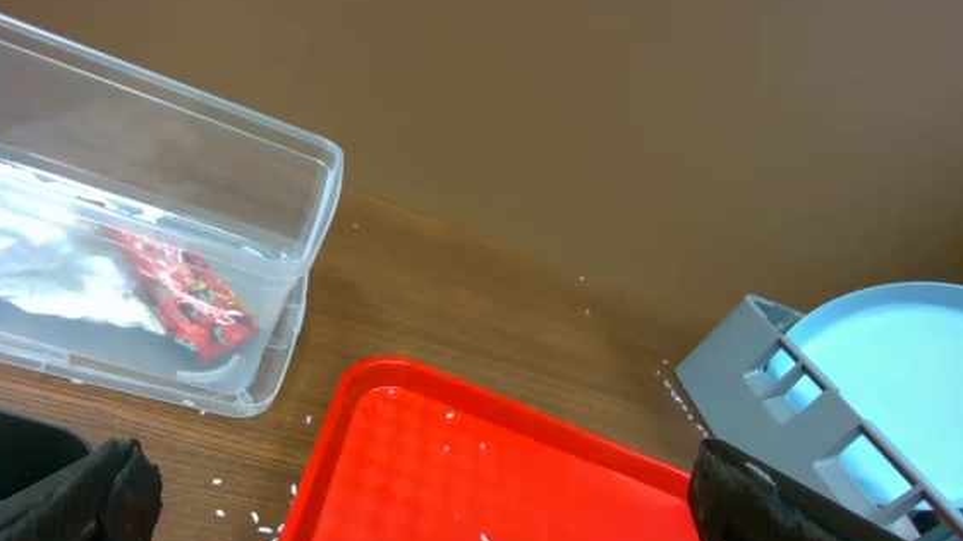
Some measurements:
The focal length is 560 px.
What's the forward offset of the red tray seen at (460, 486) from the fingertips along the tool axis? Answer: 16.3 centimeters.
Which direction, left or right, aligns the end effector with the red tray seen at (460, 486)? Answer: Right.
